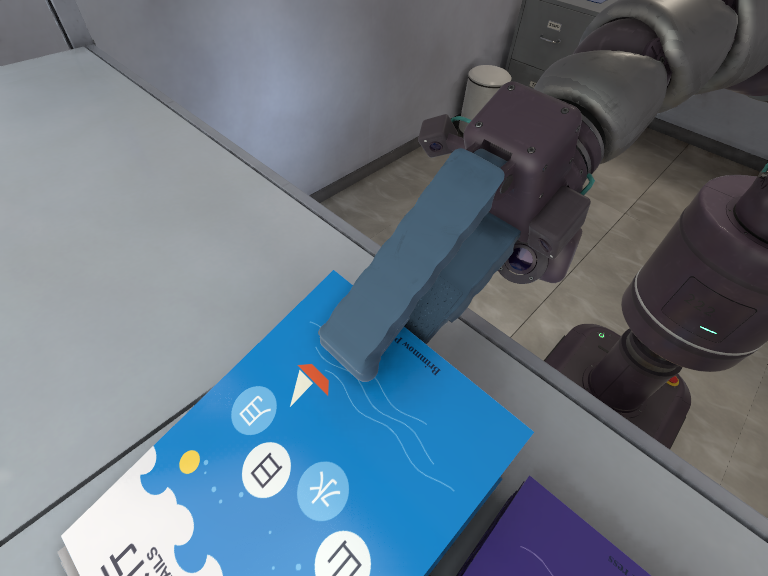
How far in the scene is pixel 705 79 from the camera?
293mm

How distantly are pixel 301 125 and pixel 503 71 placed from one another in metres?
1.34

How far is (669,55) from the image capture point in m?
0.27

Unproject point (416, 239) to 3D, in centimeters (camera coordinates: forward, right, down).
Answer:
(22.8, 1.8, -2.6)

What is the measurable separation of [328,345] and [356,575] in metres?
0.12

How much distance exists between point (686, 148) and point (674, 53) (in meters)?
3.12

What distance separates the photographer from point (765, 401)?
5.150ft

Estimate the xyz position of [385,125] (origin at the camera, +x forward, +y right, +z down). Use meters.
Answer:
(2.254, 0.008, -0.868)

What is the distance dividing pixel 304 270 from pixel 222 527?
253 millimetres

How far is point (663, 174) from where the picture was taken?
2.52 m

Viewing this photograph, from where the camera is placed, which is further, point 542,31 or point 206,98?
point 542,31

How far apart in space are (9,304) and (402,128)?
223.2 cm

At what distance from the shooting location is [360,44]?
1.83 m

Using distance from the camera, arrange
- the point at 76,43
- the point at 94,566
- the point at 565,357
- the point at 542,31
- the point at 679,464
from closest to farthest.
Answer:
1. the point at 94,566
2. the point at 679,464
3. the point at 76,43
4. the point at 565,357
5. the point at 542,31

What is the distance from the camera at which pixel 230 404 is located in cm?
26.8

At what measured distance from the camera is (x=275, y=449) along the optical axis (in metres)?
0.25

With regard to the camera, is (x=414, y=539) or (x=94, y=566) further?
(x=94, y=566)

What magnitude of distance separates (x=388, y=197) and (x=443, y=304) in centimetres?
203.7

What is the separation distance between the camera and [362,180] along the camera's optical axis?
2344 millimetres

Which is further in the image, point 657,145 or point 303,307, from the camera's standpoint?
point 657,145

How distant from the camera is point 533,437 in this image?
1.095 feet

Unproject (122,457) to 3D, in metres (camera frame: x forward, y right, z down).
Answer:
(0.315, -0.195, 0.127)

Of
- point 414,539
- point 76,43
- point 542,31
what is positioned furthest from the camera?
point 542,31
